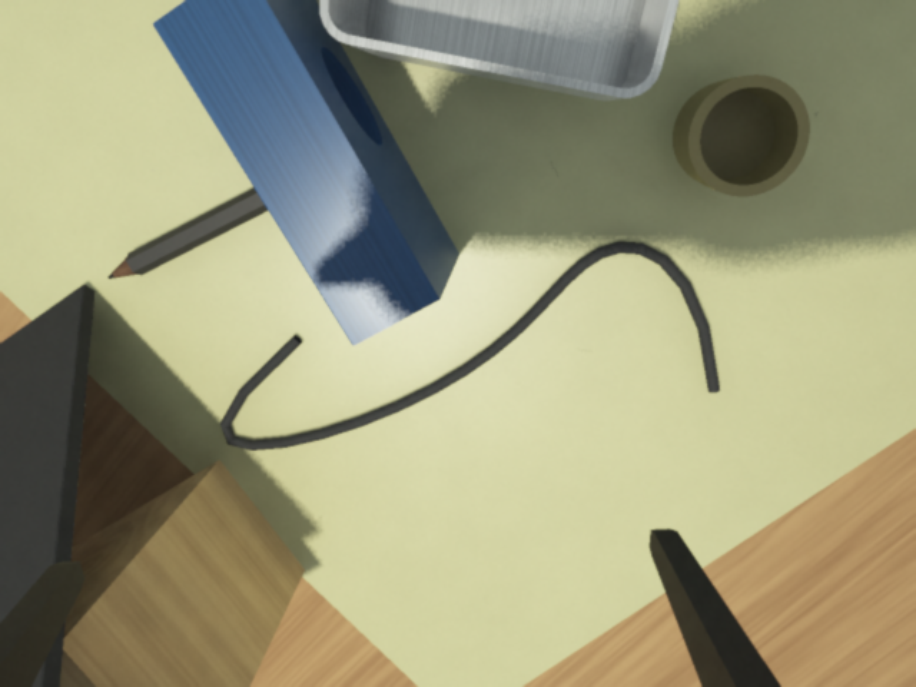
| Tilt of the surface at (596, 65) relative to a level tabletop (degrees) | 0 degrees |
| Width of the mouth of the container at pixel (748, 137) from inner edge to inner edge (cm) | 3.2 centimeters |
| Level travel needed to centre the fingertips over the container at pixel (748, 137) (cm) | 12.1 centimeters |
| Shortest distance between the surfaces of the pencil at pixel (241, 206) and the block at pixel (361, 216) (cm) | 0.5 centimeters |
